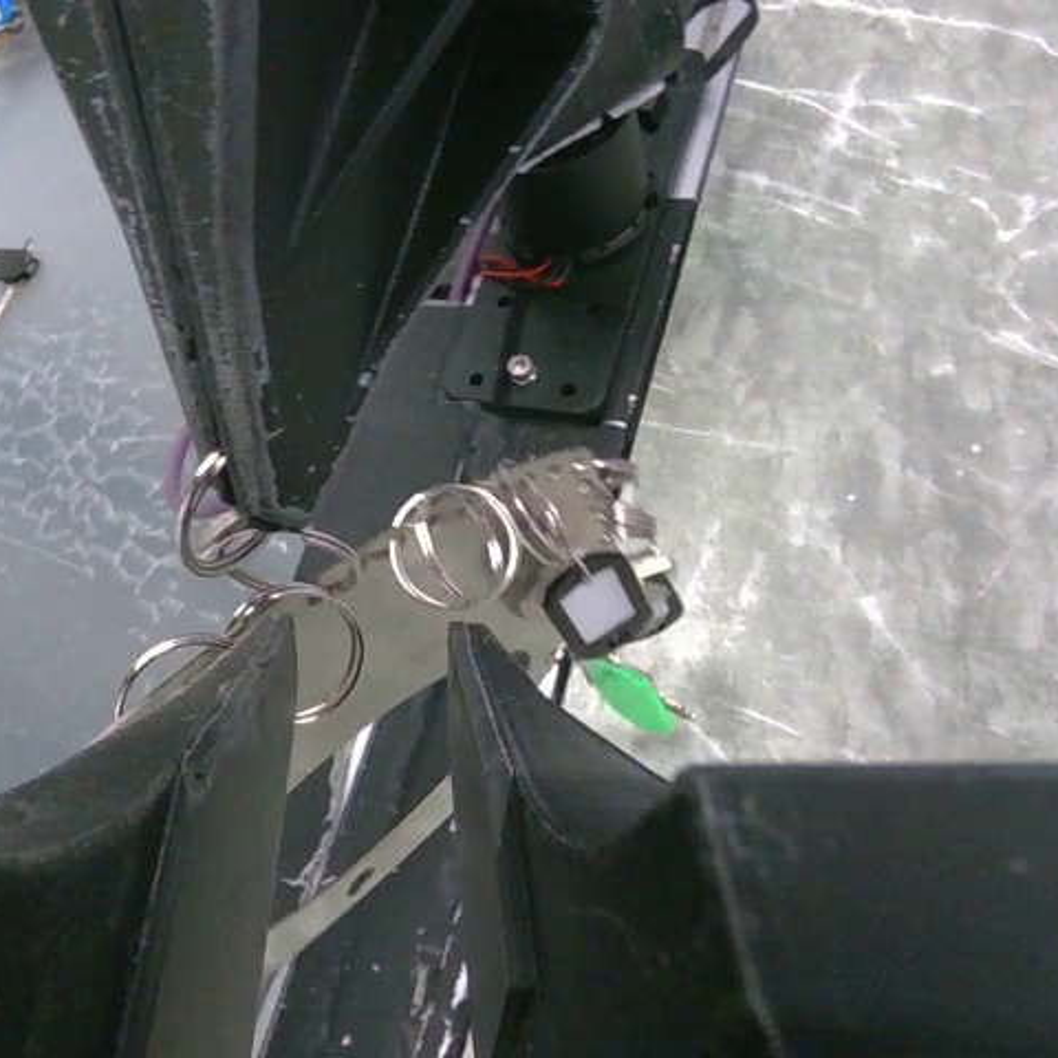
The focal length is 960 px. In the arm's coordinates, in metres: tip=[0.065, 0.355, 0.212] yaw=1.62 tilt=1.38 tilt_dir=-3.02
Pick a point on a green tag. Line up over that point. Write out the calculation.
Green tag: pixel (622, 684)
Going straight down, the gripper lands at: (594, 854)
Offset right in the image ≈ 0.017 m
Offset up in the image ≈ 0.051 m
Image right, in the arm's axes = (cos(yaw), sin(yaw)) = (cos(1.62), sin(1.62)) = (-0.049, 0.999)
Image up, in the arm's axes = (-sin(yaw), cos(yaw)) = (-0.999, -0.049)
Move = offset right × image right + offset up × image up = 0.017 × (-0.049, 0.999) + 0.051 × (-0.999, -0.049) = (-0.052, 0.014) m
New position = tip + move = (0.065, 0.355) + (-0.052, 0.014) = (0.013, 0.369) m
Length of the move = √((-0.052)² + 0.014²) = 0.054 m
Lined up before the move (within 0.02 m)? 0.054 ≥ 0.02, so no
